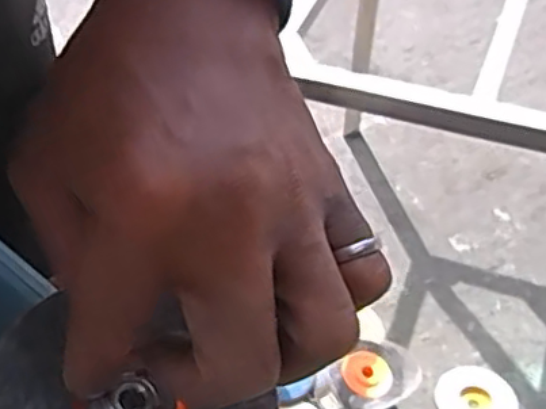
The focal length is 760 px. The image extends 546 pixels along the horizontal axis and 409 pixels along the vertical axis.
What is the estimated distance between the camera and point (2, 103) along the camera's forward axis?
0.46 meters

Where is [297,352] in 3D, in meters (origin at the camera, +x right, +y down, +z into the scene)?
(0.006, 0.041, 0.211)

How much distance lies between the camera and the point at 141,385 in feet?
0.82

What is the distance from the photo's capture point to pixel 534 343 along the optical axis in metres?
1.08

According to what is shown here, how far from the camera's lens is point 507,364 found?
1.06m

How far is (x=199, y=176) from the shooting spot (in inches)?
7.70

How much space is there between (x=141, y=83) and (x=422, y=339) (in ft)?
3.03

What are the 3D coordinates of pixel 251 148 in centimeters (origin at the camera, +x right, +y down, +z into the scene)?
(-0.7, -1.5, 20.9)

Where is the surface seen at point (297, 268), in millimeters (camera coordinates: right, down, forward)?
(6, 18, 211)

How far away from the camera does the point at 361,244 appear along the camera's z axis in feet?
0.77

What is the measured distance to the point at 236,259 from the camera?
205 millimetres

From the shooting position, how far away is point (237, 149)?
0.677 ft

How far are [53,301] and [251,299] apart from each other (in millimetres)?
89

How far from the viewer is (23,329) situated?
0.25m

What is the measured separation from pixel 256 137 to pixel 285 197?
0.059ft

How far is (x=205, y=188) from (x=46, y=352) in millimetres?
95
